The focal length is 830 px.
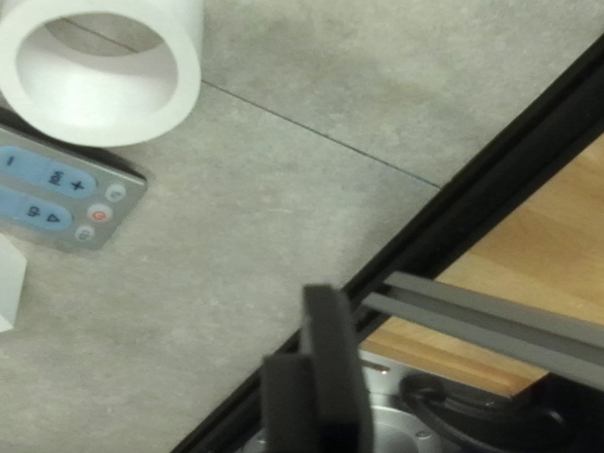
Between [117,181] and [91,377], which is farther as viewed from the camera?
[91,377]

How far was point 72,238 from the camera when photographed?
0.359 meters

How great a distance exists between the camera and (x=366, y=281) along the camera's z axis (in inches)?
15.99

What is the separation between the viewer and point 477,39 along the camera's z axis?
1.054ft

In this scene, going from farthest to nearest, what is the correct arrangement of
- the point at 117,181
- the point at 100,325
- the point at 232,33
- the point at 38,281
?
the point at 100,325
the point at 38,281
the point at 117,181
the point at 232,33

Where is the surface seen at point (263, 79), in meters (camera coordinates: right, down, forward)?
(-0.015, -0.055, 0.329)

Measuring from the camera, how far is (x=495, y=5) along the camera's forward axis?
31.2 centimetres

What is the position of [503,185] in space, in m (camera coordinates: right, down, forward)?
(0.082, -0.016, 0.355)

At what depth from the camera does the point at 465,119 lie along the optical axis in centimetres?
34.9

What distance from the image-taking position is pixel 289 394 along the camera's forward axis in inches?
5.16

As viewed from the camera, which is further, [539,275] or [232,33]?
[539,275]

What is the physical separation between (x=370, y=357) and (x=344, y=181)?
129 millimetres

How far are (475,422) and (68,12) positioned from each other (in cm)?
33.1

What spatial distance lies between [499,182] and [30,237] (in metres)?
0.208

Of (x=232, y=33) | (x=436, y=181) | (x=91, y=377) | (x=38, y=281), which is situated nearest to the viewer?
(x=232, y=33)

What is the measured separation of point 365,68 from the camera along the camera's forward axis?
0.328 metres

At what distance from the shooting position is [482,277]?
1.396ft

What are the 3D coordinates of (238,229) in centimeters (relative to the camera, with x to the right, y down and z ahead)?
(-2.9, 0.2, 39.0)

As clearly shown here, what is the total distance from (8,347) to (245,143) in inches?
7.57

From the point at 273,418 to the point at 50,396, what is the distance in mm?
394

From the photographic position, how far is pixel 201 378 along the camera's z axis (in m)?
0.477

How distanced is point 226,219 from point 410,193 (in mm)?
83

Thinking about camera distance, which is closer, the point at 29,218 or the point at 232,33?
the point at 232,33
